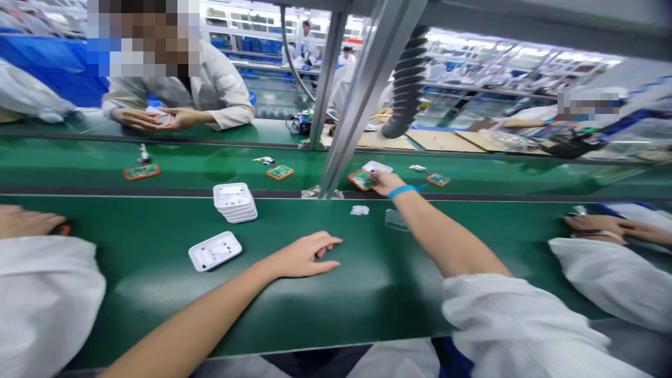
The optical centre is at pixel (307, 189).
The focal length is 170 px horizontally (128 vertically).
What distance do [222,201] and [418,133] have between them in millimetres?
1131

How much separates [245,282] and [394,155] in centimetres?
88.1

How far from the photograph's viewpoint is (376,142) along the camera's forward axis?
0.719 m

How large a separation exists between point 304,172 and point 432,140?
2.409 ft

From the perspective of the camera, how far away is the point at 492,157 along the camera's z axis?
0.897 m

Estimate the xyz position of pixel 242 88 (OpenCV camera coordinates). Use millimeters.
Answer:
(-301, -619, 762)

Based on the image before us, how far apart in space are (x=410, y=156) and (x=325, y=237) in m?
0.781

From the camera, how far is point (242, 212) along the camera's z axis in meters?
0.359

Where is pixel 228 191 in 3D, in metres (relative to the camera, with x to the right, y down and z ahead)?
(-0.175, 0.005, 0.365)

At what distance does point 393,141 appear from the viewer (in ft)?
2.482

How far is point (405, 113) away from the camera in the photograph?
1.627ft

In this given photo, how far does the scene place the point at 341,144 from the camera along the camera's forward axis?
0.302m

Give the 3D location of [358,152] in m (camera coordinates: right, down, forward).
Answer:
(0.258, -0.247, 0.832)

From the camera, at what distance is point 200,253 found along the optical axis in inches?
12.57

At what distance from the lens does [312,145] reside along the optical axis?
26.38 inches

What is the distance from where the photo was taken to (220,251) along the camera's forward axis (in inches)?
13.17
